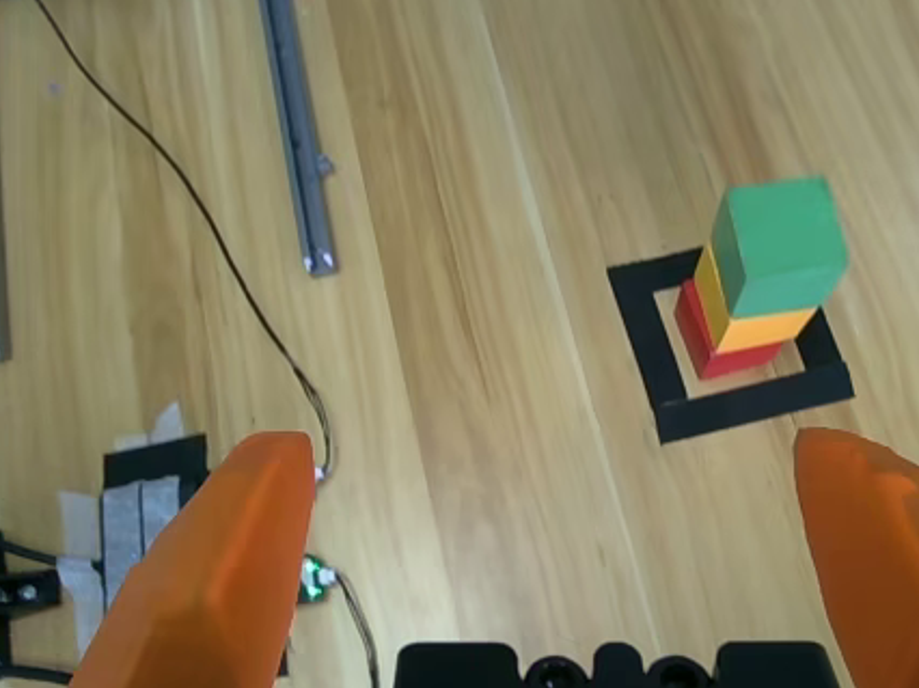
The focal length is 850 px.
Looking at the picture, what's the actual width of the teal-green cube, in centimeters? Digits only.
5.0
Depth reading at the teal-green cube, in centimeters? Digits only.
32.9
